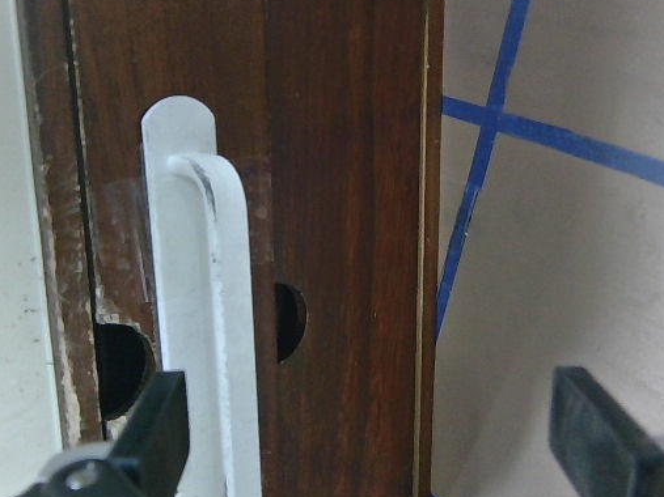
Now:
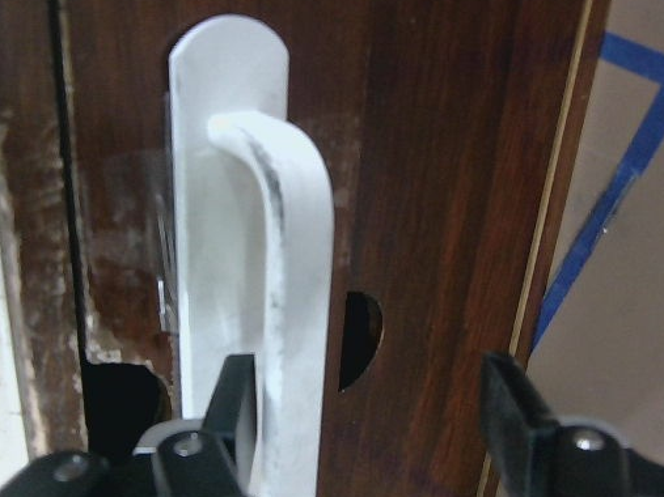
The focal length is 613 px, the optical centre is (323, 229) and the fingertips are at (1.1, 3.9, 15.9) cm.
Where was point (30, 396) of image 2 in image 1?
[61, 345]
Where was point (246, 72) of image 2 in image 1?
[189, 129]
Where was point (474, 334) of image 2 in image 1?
[383, 322]
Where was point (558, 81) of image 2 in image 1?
[413, 131]
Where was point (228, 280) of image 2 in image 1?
[187, 262]
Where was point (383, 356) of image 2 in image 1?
[310, 336]
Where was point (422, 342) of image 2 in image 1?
[340, 326]
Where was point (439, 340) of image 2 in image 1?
[354, 326]
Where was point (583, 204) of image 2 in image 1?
[450, 218]
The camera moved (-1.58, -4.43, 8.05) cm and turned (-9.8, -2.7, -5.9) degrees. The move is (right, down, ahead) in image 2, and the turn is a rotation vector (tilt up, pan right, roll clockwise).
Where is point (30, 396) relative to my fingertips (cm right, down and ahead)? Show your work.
In image 1: (61, 345)
Lens distortion: small
Without the rotation = (61, 345) rotated by (9.8, 2.7, 5.9) degrees = (93, 213)
Parallax in y = 213 − 396 = -183 px
Pixels from centre = 213 − 229 = -16 px
Depth = (focal length × move down − pixels from centre × move ahead) ÷ parallax = (613 × (-4.43) − (-16) × 8.05) ÷ (-183) = (-2715.59 − (-128.8)) ÷ (-183) = -2586.79 ÷ (-183) = 14.1 cm
Right of the camera = (x − centre x) × depth ÷ focal length = (30 − 323) × 14.1 ÷ 613 = -6.7 cm
Down from the camera = (y − centre y) × depth ÷ focal length = (396 − 229) × 14.1 ÷ 613 = 3.8 cm
Offset = (right, down, depth) − fingertips = (-6.7, 3.8, 14.1) − (1.1, 3.9, 15.9) = (-7.8, -0.1, -1.8) cm
Between the fingers? no
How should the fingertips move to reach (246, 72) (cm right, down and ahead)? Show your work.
In image 1: (189, 129)
Lens distortion: small
Without the rotation = (189, 129) rotated by (9.8, 2.7, 5.9) degrees = (230, 6)
Parallax in y = 6 − 72 = -66 px
Pixels from centre = 6 − 229 = -223 px
Depth = (focal length × move down − pixels from centre × move ahead) ÷ parallax = (613 × (-4.43) − (-223) × 8.05) ÷ (-66) = (-2715.59 − (-1795.15)) ÷ (-66) = -920.44 ÷ (-66) = 13.9 cm
Right of the camera = (x − centre x) × depth ÷ focal length = (246 − 323) × 13.9 ÷ 613 = -1.7 cm
Down from the camera = (y − centre y) × depth ÷ focal length = (72 − 229) × 13.9 ÷ 613 = -3.6 cm
Offset = (right, down, depth) − fingertips = (-1.7, -3.6, 13.9) − (1.1, 3.9, 15.9) = (-2.8, -7.5, -2.0) cm
Between the fingers? no
